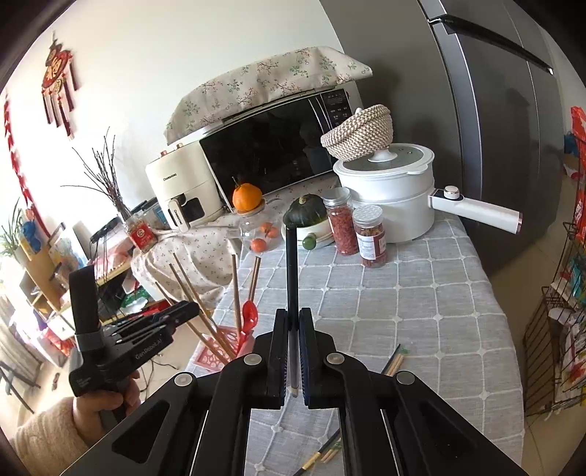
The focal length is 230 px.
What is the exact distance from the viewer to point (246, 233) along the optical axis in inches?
24.19

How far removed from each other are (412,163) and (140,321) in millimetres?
502

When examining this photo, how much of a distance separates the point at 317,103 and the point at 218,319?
0.612m

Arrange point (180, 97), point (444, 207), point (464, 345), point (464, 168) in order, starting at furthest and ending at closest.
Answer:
point (180, 97), point (464, 168), point (444, 207), point (464, 345)

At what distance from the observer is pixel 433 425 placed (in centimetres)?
4.6

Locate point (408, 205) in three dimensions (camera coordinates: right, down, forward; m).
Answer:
(0.225, -0.101, 0.396)

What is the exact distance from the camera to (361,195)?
42.4 centimetres

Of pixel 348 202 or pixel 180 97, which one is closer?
pixel 348 202

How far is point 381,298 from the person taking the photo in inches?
15.01

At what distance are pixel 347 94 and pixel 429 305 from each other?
58.8 centimetres

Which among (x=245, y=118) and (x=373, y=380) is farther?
(x=245, y=118)

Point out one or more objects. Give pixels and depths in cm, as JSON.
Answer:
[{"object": "black chopstick", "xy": [292, 264], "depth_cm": 13.7}, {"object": "holder", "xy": [210, 360], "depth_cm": 30.0}, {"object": "white pot", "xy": [388, 197], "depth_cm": 39.5}]

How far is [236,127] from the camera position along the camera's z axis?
0.528m

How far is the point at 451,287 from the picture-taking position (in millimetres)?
330

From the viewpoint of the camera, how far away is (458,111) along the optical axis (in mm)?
331

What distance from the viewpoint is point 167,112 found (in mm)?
687

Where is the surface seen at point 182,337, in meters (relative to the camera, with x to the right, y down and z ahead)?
(-0.524, 0.375, 0.913)

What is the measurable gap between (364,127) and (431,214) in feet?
0.777
